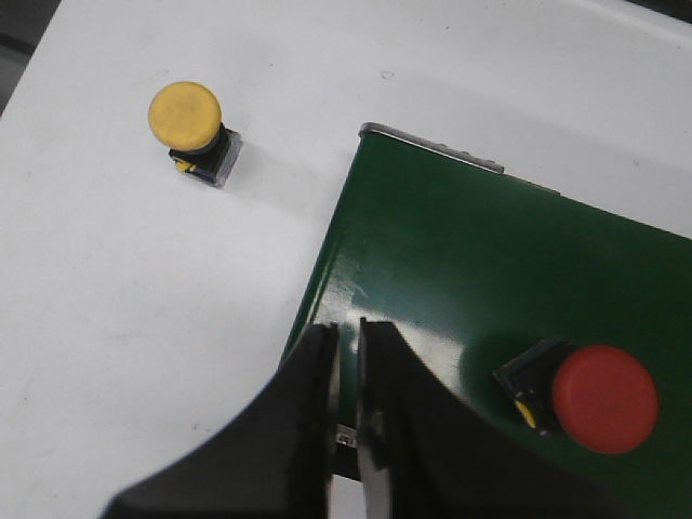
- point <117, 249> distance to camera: 34.5cm
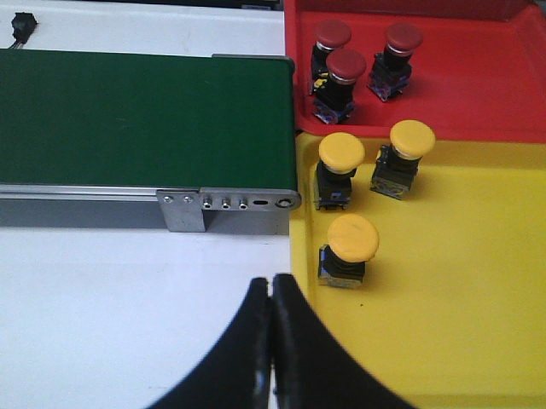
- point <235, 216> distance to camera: 39.5cm
